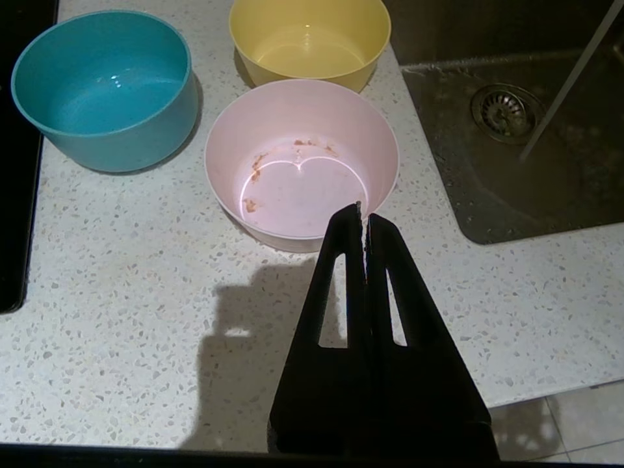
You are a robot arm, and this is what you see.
| the pink bowl z distance from camera | 31 cm |
| distance from camera to the yellow bowl | 37 cm |
| blue bowl position in the image | (103, 91) |
